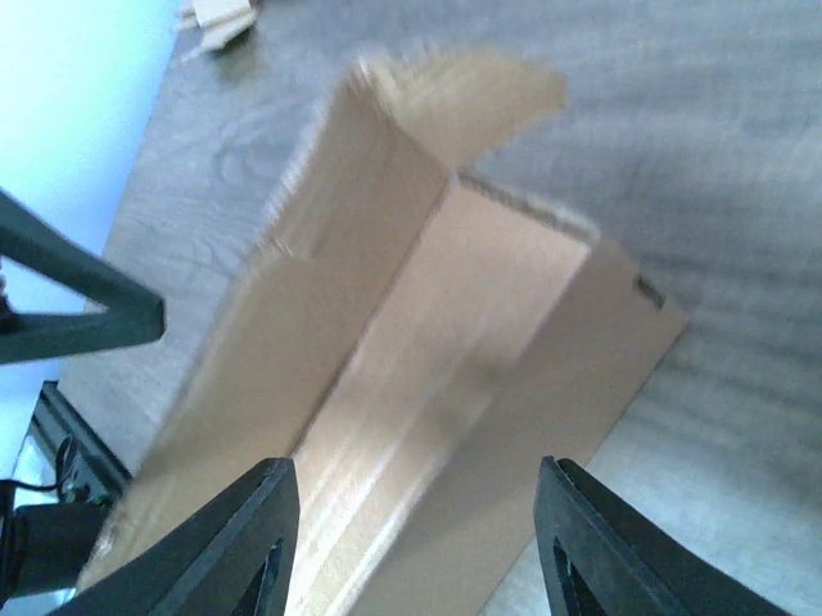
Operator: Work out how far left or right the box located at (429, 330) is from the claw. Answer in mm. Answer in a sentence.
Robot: To line the gripper up with the box located at (429, 330), it needs to move 3mm to the right.
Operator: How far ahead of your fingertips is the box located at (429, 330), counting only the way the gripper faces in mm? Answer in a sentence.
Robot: Counting only the direction the gripper points, the box located at (429, 330) is ahead of the jaw tips by 48mm.
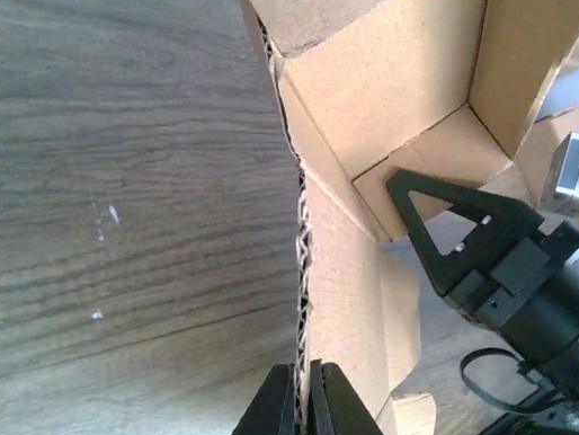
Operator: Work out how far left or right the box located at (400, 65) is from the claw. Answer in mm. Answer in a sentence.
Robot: To line the gripper up with the box located at (400, 65), it needs to move 43mm to the right.
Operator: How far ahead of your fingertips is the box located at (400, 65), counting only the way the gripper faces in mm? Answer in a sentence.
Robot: Counting only the direction the gripper points, the box located at (400, 65) is ahead of the jaw tips by 137mm.
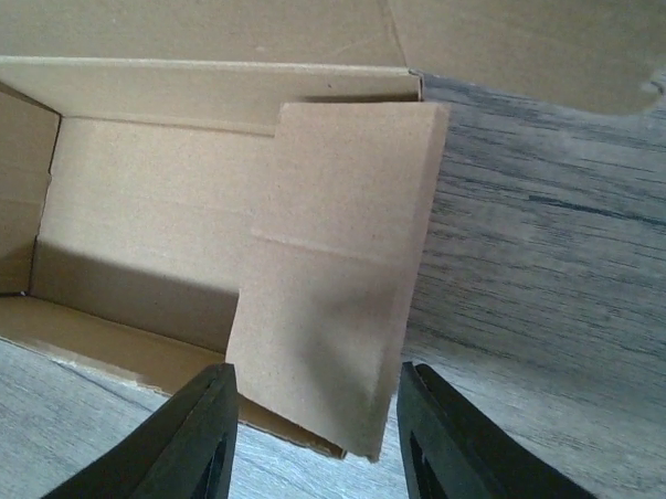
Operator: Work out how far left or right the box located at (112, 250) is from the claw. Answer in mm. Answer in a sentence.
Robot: To line the gripper up with the box located at (112, 250), it needs to move 93mm to the left.
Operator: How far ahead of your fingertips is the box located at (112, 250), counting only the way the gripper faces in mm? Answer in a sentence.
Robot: Counting only the direction the gripper points, the box located at (112, 250) is ahead of the jaw tips by 101mm.
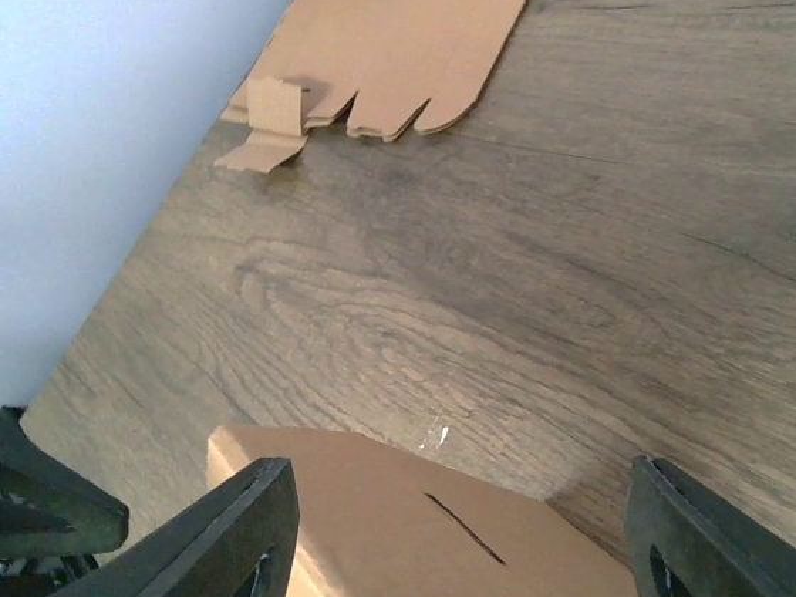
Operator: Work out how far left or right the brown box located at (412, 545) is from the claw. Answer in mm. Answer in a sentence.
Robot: To line the gripper up with the brown box located at (412, 545), it needs to move 11mm to the left.
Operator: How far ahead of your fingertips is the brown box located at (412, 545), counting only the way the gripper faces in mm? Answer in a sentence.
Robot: Counting only the direction the gripper points, the brown box located at (412, 545) is ahead of the jaw tips by 20mm.
